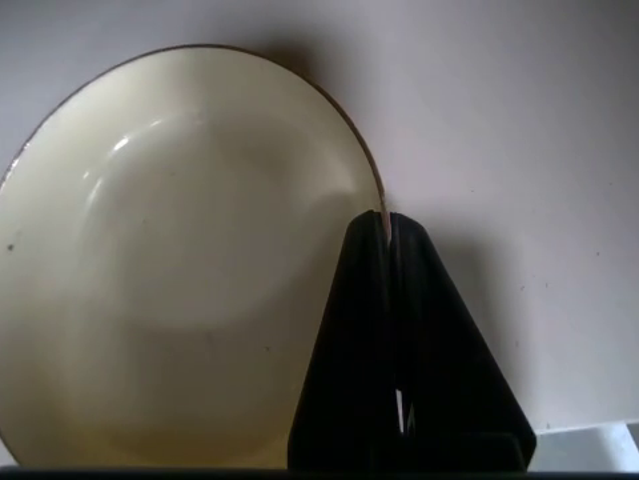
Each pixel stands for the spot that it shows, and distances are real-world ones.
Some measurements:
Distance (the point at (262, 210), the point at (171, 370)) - 2.8 in
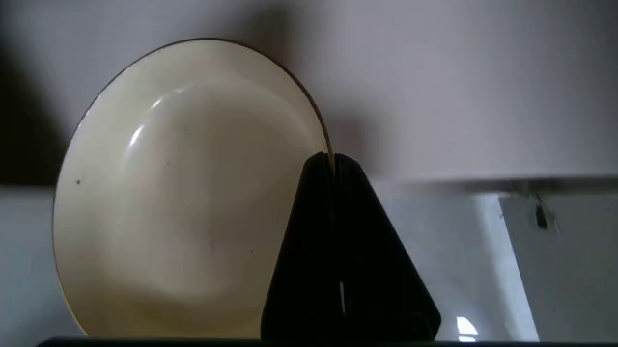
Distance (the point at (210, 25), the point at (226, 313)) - 8.1 in
